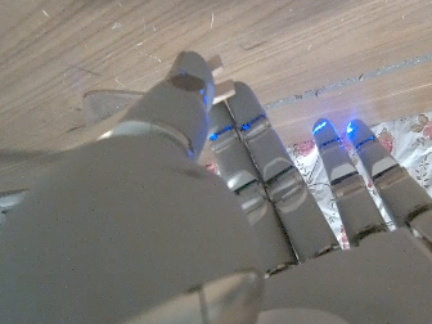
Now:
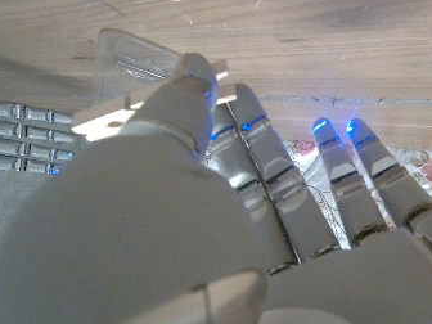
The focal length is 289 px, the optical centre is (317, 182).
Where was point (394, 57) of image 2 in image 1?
[357, 29]
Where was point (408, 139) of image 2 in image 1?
[401, 107]
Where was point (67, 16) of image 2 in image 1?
[50, 92]
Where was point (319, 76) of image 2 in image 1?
[294, 72]
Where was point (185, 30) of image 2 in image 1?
[157, 69]
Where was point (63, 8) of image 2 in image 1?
[44, 86]
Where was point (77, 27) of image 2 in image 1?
[62, 100]
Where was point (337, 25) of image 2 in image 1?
[292, 16]
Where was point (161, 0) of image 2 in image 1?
[126, 48]
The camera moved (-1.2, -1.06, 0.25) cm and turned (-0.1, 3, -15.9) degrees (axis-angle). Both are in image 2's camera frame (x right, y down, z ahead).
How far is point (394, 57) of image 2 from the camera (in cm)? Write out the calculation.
Match in image 1: (357, 29)
Lens distortion: small, but non-square pixels can throw off triangulation
Depth by eye ≈ 24.6 cm
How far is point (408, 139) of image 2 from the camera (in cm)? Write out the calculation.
Match in image 1: (401, 107)
Lens distortion: small, but non-square pixels can throw off triangulation
Depth by eye ≈ 52.1 cm
